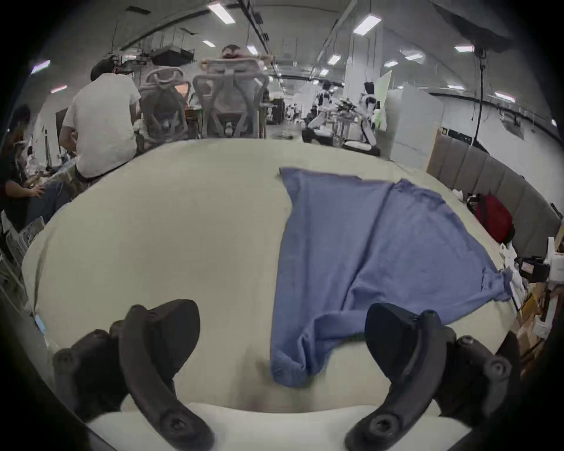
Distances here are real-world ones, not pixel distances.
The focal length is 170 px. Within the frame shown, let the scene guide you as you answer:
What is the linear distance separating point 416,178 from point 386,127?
117.80 inches

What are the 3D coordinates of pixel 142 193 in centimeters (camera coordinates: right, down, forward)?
(-37.9, -8.7, 34.4)

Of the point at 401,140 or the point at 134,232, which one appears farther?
the point at 401,140

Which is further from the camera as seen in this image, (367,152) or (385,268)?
(367,152)

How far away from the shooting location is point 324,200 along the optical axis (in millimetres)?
358

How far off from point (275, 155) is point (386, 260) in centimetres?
56.0

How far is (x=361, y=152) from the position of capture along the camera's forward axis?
2.582 metres

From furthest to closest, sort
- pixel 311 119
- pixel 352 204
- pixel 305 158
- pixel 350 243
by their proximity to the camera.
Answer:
pixel 311 119
pixel 305 158
pixel 352 204
pixel 350 243

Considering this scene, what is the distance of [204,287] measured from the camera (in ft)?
0.576

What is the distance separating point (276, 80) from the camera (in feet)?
17.922

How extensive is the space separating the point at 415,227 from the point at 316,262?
291 mm

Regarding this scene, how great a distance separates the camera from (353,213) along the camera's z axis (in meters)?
0.333

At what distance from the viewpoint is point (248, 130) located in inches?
46.11

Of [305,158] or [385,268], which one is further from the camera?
[305,158]

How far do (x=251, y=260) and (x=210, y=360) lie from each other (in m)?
0.132

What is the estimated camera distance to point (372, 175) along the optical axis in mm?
591

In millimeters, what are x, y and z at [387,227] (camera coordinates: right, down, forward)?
(218, 3, 306)

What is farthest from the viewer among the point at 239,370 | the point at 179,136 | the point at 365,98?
the point at 365,98

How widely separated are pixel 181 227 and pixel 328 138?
3.771 meters

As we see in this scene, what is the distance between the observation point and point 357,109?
7.090 ft

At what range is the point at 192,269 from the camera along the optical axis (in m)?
0.193

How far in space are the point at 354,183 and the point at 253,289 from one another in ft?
1.350

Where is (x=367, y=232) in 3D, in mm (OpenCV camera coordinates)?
(158, 12, 285)
